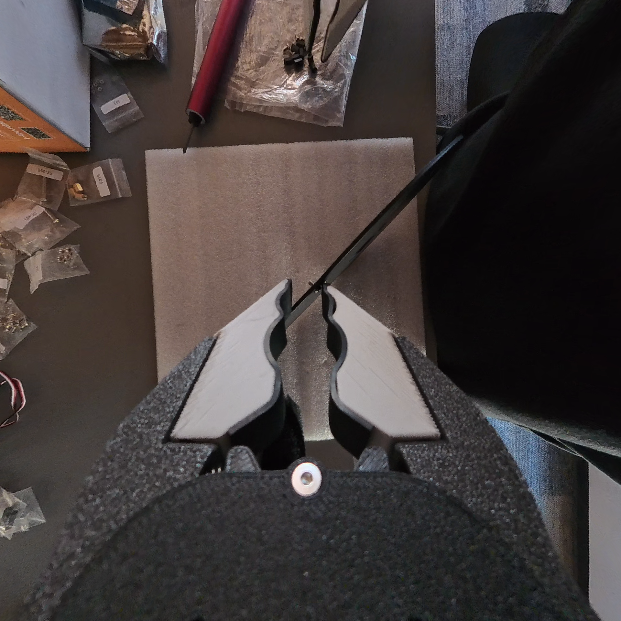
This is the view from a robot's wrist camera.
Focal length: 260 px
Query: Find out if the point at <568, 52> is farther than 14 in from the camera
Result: Nope.
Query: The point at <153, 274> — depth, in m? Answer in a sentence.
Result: The point at <153, 274> is at a depth of 0.273 m.
